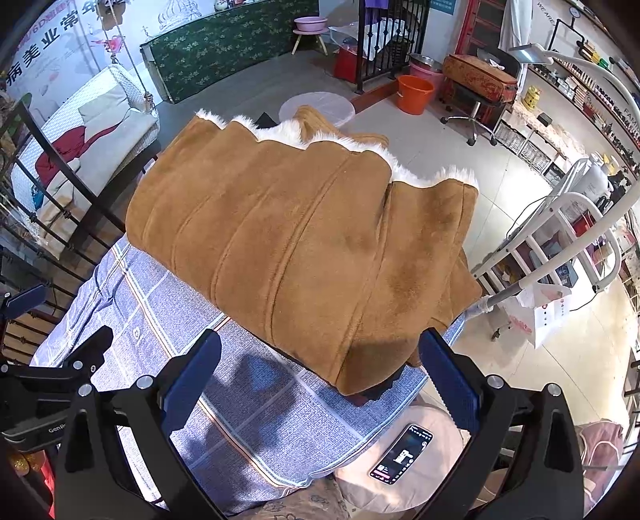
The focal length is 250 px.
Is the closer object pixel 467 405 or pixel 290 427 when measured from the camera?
pixel 467 405

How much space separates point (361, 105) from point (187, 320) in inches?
71.07

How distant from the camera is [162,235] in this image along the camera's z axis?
253mm

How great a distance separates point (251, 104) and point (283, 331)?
1.836 m

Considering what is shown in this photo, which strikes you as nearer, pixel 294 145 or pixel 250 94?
pixel 294 145

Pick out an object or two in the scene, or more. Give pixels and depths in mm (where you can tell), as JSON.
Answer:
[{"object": "white metal rack", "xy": [568, 240]}, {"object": "phone", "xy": [402, 459], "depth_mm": 386}]

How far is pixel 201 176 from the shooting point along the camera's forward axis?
26.6cm

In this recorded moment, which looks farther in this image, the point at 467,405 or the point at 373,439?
the point at 373,439

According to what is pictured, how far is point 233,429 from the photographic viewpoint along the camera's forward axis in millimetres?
317

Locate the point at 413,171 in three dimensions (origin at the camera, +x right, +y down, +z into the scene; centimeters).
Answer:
(56.5, -52.9, 133.0)

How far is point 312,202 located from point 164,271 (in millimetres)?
400

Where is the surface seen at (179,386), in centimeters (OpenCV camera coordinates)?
(-4.8, 4.3, 6.7)

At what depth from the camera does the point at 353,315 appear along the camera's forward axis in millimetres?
188

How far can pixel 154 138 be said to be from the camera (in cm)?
109.2

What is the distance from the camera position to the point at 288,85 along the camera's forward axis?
5.295 feet

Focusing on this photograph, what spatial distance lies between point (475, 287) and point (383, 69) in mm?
2060

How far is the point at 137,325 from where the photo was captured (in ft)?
1.321

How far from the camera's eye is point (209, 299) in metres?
0.240
